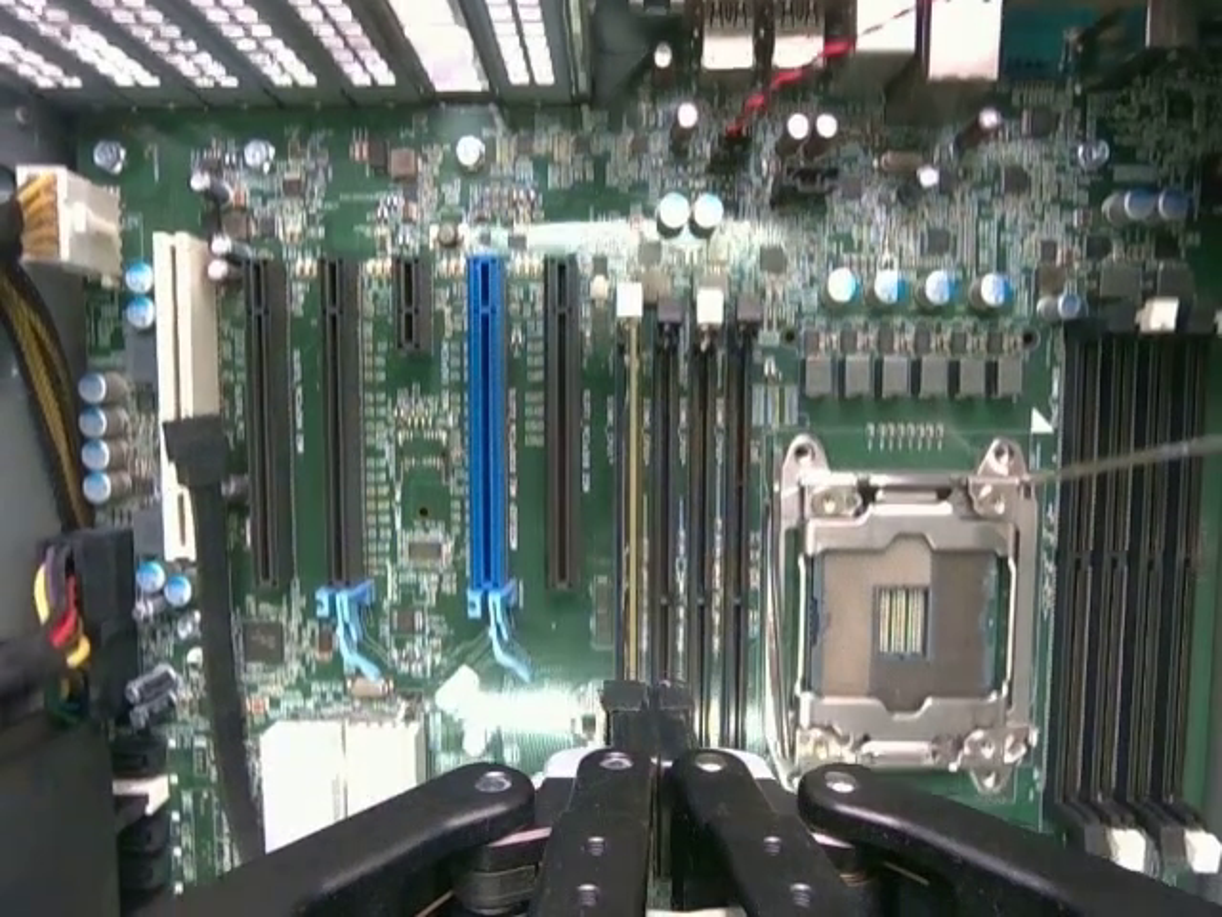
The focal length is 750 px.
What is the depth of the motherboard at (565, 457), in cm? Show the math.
Real span ≈ 30.6 cm
Edges: (91, 472), (1189, 439)
Apparent span = sqrt((1189 - 91)^2 + (472 - 439)^2) = 1098 px
Depth = focal length * real span / apparent span = 750 * 30.6 / 1098 = 20.9 cm
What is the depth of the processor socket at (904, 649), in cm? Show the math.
Real span ≈ 8.4 cm
Edges: (903, 766), (906, 472)
Apparent span = sqrt((906 - 903)^2 + (766 - 472)^2) = 294 px
Depth = focal length * real span / apparent span = 750 * 8.4 / 294 = 21.4 cm
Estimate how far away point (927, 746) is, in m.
0.212
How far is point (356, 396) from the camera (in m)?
0.210
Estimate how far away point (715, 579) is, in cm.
21.2
